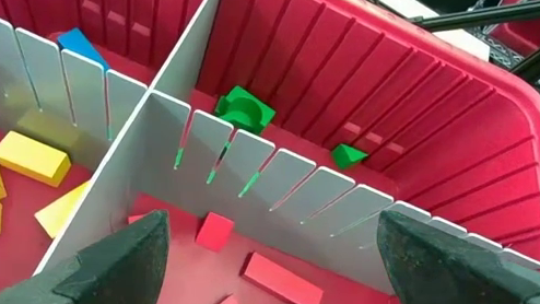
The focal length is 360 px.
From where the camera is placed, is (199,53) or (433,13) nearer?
(199,53)

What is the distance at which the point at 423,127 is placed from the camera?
436 millimetres

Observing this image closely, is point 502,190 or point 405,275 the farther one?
point 502,190

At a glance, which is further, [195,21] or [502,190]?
[502,190]

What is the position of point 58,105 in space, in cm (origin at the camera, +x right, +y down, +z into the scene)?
(-17.7, -3.9, 28.3)

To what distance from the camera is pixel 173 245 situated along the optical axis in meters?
0.374

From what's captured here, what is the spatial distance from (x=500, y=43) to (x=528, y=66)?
1644 mm

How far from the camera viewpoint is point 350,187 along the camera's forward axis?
0.872 ft

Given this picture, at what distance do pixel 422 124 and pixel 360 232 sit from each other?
0.181 meters

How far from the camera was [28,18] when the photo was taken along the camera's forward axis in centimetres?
38.3

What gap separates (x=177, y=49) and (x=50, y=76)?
0.317 feet

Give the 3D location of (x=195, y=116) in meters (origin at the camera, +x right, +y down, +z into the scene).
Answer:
(-0.052, -0.025, 0.244)

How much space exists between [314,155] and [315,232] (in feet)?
0.556

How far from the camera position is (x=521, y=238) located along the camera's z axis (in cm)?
31.6

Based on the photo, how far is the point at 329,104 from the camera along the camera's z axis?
438mm

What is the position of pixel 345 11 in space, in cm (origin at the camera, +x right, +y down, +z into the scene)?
(7.1, -13.2, 34.4)

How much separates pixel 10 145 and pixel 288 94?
0.309 metres

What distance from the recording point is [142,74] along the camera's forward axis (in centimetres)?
46.0

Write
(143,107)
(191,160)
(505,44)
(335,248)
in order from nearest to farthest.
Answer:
(143,107)
(191,160)
(335,248)
(505,44)

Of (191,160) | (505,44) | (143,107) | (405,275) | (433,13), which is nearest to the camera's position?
(405,275)

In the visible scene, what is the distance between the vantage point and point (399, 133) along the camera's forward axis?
1.484 ft

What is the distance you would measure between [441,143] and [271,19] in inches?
9.85

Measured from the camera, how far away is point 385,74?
0.386 meters
